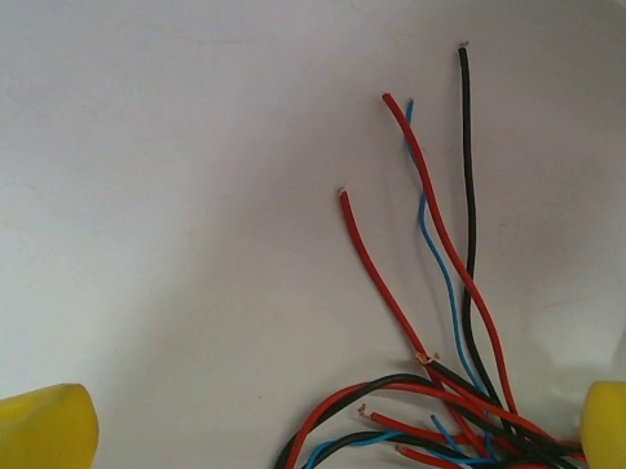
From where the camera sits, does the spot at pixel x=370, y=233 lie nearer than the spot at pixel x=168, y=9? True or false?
False
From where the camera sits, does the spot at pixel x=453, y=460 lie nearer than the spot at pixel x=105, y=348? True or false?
False
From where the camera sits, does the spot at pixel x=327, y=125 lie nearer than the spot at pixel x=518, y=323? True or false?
True
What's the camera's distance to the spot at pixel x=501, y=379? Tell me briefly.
Looking through the camera, the spot at pixel x=501, y=379 is about 0.220 meters away.
